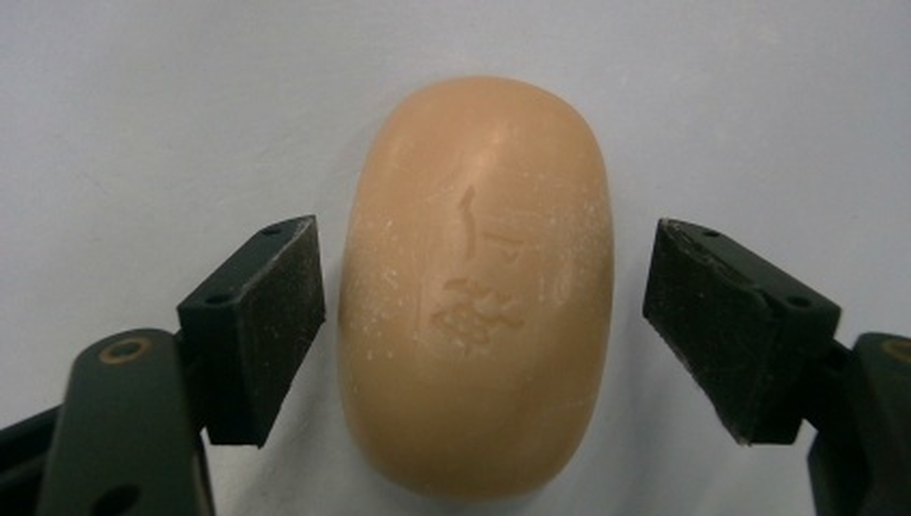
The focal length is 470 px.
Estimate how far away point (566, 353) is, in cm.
8.3
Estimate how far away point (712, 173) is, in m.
0.13
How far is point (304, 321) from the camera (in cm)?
9.1
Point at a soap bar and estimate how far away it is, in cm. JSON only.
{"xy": [480, 265], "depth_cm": 8.2}
